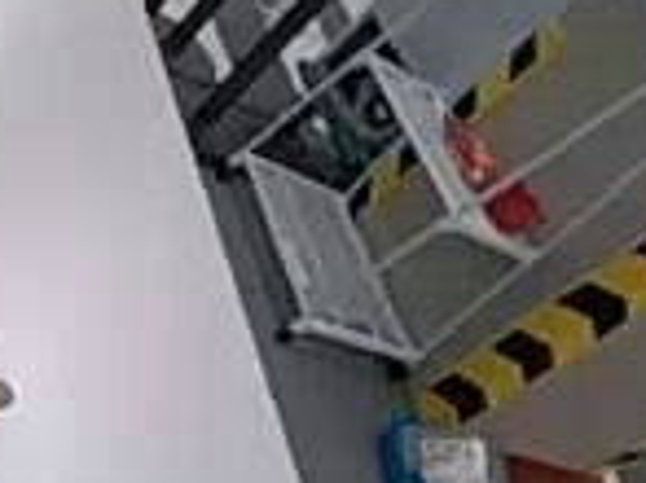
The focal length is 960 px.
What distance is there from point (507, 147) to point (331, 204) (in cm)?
47.5

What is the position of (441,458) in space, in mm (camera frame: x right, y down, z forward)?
(240, 468, 2174)

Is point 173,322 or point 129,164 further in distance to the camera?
point 129,164

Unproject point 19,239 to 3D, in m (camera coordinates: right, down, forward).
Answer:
(-0.156, -0.001, 0.475)

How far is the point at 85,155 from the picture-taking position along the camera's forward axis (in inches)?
22.30

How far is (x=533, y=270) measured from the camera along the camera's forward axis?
7.760ft

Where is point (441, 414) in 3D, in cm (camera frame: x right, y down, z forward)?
(27.1, 42.3, 246.3)

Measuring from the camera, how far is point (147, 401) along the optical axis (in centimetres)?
47.0

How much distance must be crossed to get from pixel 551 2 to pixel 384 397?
1071mm

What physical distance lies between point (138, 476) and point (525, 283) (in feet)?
6.59

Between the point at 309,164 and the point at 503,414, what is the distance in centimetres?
88.7

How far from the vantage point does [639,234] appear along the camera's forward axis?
2.24 m

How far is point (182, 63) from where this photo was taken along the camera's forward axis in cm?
276.7

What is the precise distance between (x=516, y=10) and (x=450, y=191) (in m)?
0.72

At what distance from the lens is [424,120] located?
232.5 centimetres

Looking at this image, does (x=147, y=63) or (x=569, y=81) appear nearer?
(x=147, y=63)

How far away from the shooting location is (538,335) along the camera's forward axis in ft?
7.62

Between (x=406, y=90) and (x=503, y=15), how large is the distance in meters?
0.43

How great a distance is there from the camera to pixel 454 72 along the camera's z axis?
270.4cm

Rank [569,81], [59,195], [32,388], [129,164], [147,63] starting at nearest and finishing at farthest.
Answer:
[32,388]
[59,195]
[129,164]
[147,63]
[569,81]

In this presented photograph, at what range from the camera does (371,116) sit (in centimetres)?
289.3

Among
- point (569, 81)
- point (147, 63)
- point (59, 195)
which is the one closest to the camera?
point (59, 195)

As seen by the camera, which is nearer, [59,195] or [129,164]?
[59,195]
